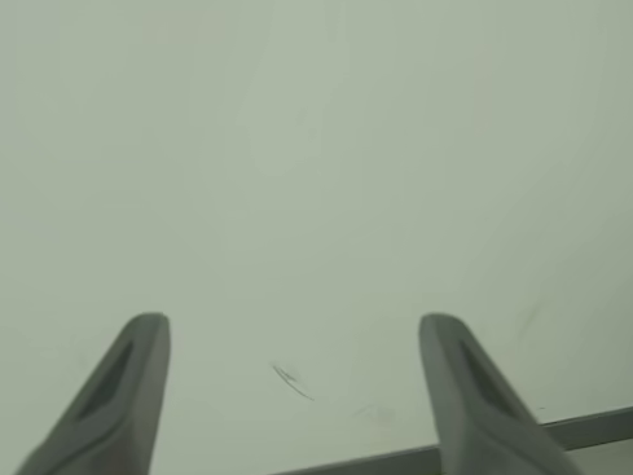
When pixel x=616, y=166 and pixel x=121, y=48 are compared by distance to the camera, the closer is pixel x=121, y=48.
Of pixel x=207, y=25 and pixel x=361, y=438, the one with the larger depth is pixel x=361, y=438.
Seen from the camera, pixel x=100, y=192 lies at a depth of 532 millimeters.
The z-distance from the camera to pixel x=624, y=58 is 537 millimeters.
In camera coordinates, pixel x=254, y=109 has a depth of 519 millimeters.
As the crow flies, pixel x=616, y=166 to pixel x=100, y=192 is 460 millimeters.
